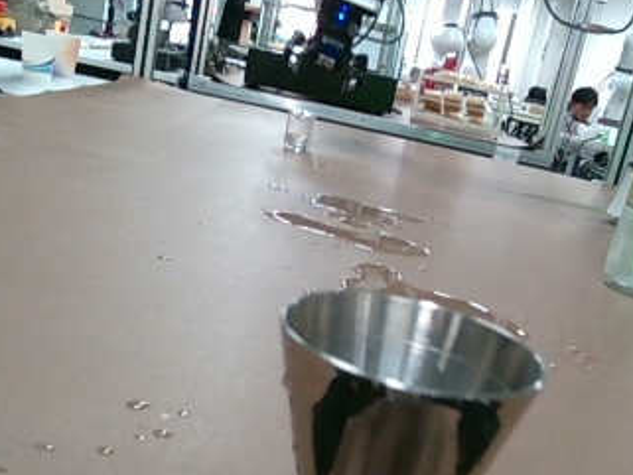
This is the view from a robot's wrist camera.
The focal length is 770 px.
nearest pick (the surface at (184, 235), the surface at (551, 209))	the surface at (184, 235)
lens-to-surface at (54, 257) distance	0.508 m
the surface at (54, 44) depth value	1.562 m
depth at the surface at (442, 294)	0.599 m
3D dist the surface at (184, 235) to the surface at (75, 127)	0.480 m
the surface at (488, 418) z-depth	0.118 m
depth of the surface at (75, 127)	1.032 m
